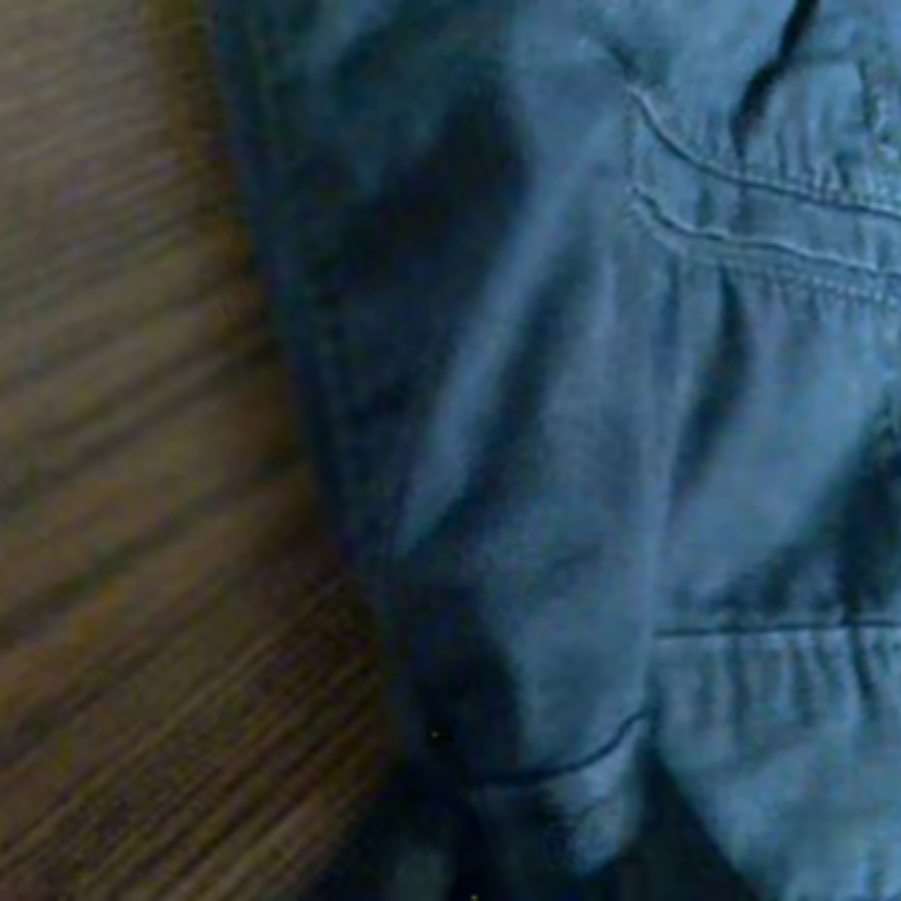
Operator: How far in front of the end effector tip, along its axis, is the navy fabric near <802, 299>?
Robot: ~6.8 centimetres
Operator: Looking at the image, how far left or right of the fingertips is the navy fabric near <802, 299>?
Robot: right: 4.6 centimetres
